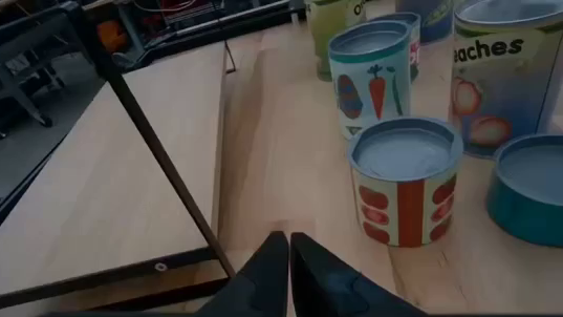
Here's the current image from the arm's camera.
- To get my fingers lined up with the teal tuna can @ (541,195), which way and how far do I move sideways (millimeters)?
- 147 millimeters to the right
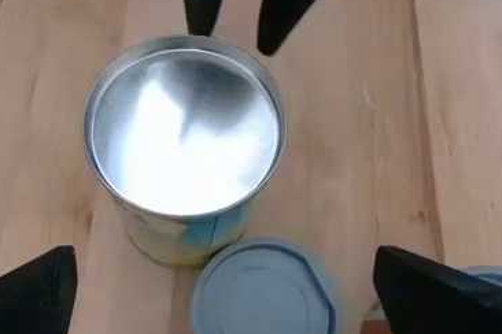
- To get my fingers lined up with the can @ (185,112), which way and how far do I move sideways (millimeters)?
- 12 millimeters to the left
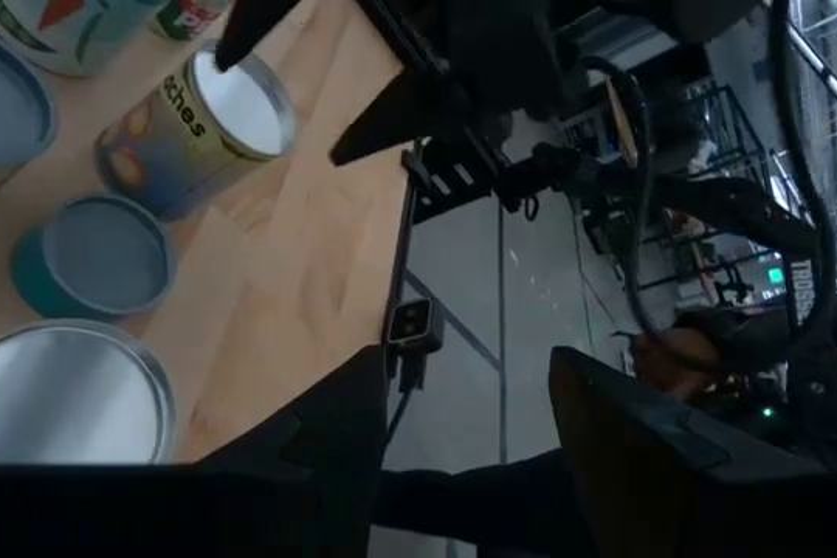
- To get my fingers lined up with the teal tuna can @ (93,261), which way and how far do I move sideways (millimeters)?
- 180 millimeters to the left
